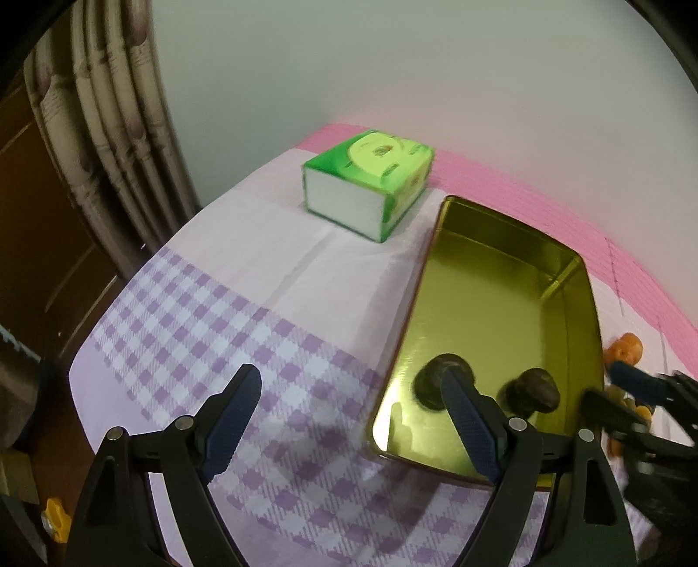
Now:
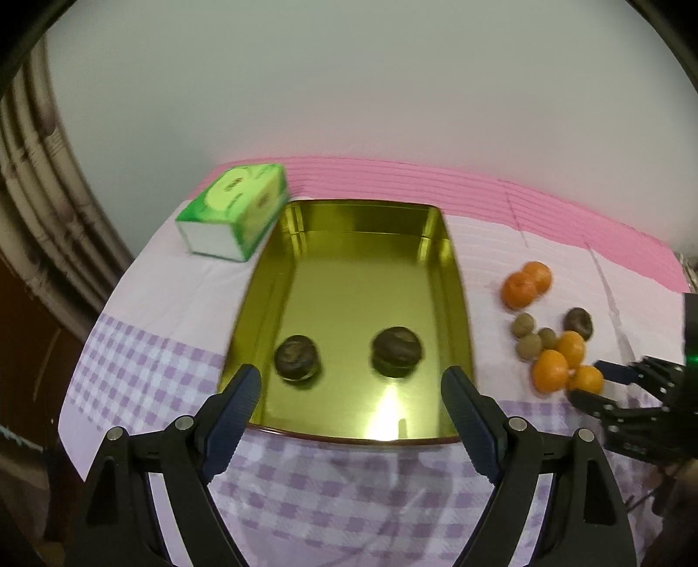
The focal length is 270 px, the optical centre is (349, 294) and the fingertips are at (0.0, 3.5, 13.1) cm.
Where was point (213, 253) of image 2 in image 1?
[338, 219]
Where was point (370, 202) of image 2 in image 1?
[527, 228]
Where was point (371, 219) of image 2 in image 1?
[518, 243]
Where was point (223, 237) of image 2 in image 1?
[364, 206]
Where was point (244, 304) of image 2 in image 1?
[413, 300]
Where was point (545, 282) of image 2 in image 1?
[637, 357]
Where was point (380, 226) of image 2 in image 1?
[524, 253]
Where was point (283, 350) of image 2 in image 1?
[438, 369]
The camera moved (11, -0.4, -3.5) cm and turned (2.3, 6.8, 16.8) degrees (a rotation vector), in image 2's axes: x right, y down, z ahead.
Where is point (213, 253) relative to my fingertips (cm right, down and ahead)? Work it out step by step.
In image 1: (338, 219)
Lens distortion: too large to triangulate
Estimated depth ≈ 31.0 cm
Right of the camera ≈ -17.3 cm
Down from the camera ≈ -5.2 cm
Offset = (right, down, depth) - fingertips = (-17.3, -5.2, 31.0) - (0.0, 3.5, 13.1) = (-17.3, -8.7, 17.9) cm
Between the fingers? no
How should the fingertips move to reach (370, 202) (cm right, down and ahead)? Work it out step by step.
In image 1: (527, 228)
Lens distortion: too large to triangulate
Estimated depth ≈ 29.6 cm
Right of the camera ≈ 2.3 cm
Down from the camera ≈ -10.5 cm
Offset = (right, down, depth) - fingertips = (2.3, -10.5, 29.6) - (0.0, 3.5, 13.1) = (2.3, -14.0, 16.5) cm
Between the fingers? no
